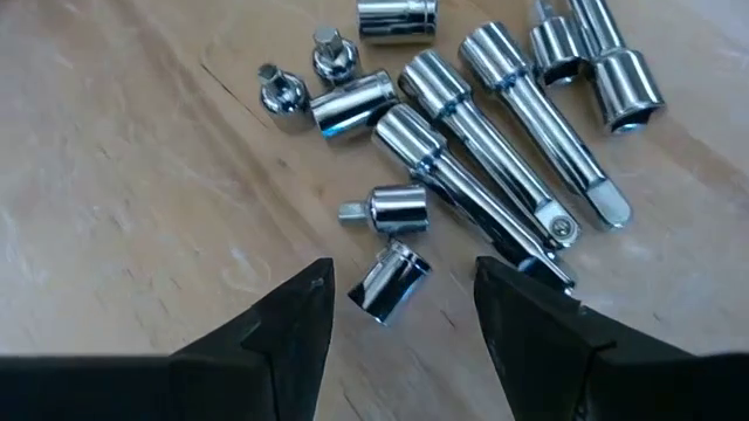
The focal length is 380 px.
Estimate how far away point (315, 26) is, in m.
0.142
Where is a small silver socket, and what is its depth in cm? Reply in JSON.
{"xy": [389, 281], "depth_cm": 10.6}
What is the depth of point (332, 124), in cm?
11.9
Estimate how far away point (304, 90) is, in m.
0.122
